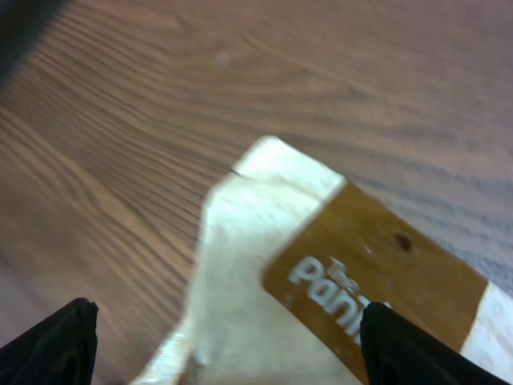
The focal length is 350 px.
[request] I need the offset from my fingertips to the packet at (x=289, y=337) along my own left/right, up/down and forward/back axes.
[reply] right: 0.023 meters; down: 0.054 meters; forward: 0.043 meters
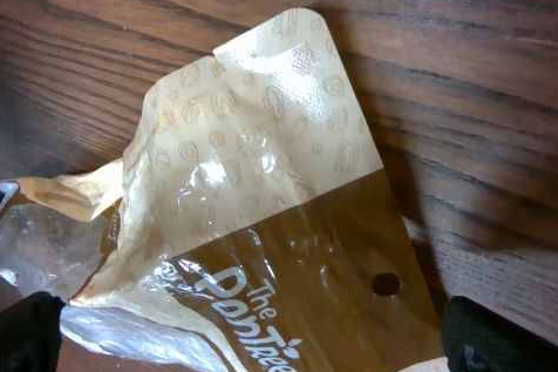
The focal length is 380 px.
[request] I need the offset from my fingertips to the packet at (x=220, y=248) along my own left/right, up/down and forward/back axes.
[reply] left: 0.011 meters; up: 0.009 meters; forward: 0.015 meters
